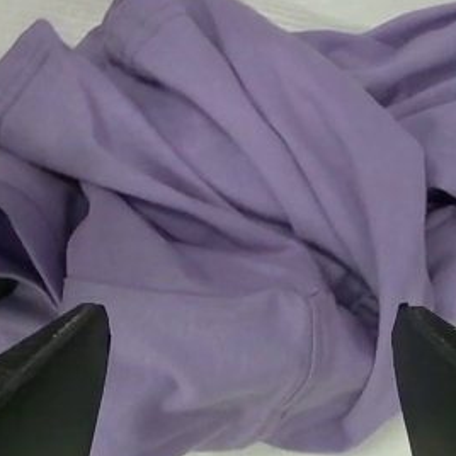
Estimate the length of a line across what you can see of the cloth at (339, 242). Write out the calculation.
Physical span ≈ 18.4 cm
Opposite edges: (312, 32), (365, 435)
Span in the image = √((365 - 312)² + (435 - 32)²) = 406 px
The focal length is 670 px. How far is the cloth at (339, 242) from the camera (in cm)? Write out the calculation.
Depth = focal length × physical span / span in the image = 670 × 18.4 / 406 = 30.4 cm
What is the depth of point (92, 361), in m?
0.138
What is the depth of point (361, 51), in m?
0.306
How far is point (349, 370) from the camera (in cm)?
26.8
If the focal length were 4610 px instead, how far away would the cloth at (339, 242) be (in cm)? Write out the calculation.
Depth = focal length × physical span / span in the image = 4610 × 18.4 / 406 = 208.9 cm
